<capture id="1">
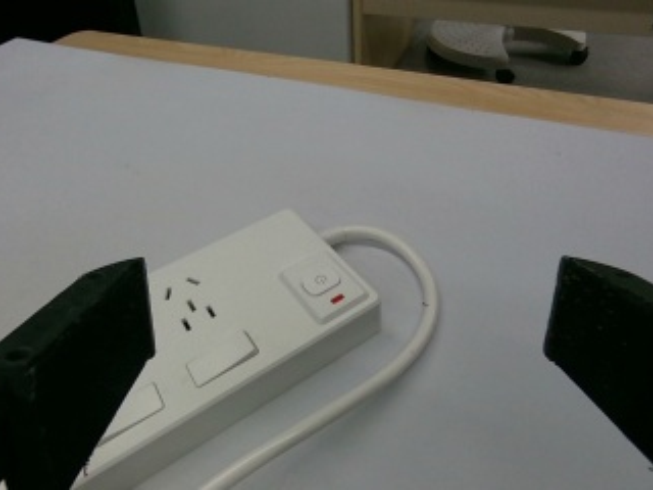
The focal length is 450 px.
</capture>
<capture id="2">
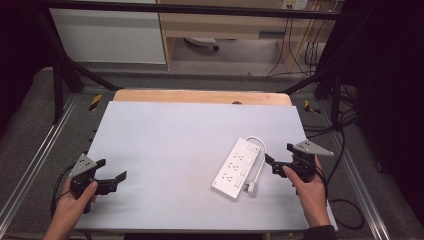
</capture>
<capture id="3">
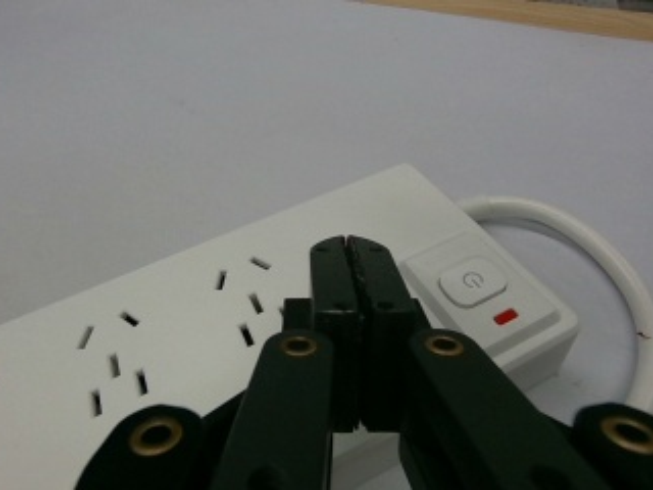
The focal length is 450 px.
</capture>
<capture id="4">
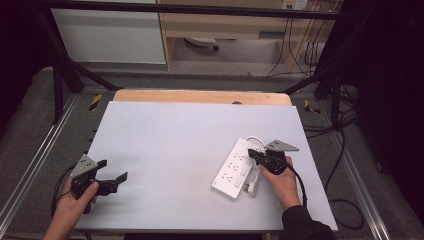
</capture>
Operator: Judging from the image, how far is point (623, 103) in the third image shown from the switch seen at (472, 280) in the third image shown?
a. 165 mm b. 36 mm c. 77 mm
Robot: a.
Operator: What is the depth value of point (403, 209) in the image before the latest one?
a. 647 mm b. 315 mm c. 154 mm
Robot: c.
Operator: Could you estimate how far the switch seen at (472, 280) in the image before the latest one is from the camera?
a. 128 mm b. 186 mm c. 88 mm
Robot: a.
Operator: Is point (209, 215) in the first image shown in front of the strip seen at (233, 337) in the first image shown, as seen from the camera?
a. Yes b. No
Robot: b.
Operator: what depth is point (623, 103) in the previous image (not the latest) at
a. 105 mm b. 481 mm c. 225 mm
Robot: c.
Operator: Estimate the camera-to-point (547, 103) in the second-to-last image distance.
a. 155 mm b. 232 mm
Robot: b.
